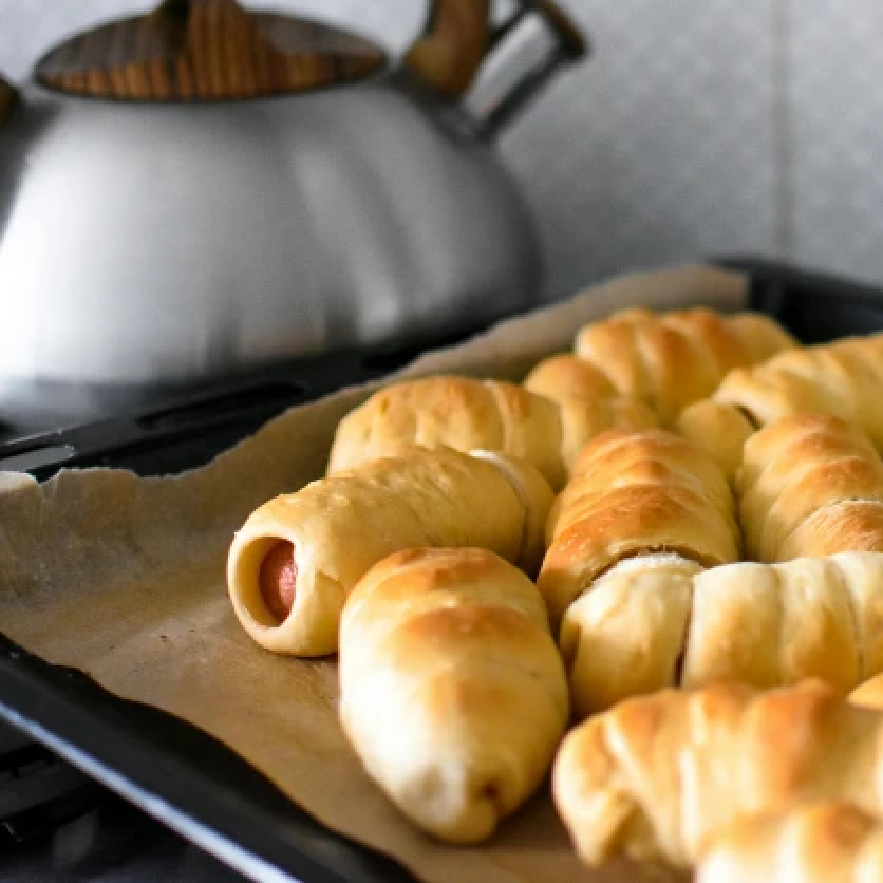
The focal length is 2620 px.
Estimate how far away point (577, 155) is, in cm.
103.2
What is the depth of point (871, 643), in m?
0.686
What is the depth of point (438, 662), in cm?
65.8
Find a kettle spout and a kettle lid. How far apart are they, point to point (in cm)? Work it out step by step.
Kettle spout: at (522, 55), depth: about 96.0 cm
Kettle lid: at (208, 53), depth: about 85.6 cm
Difference in the image plane: about 9.3 cm
Depth difference = 96.0 - 85.6 = 10.4 cm
Total distance = sqrt(difference in the image plane^2 + depth difference^2) = sqrt(9.3^2 + 10.4^2) = 14.0 cm
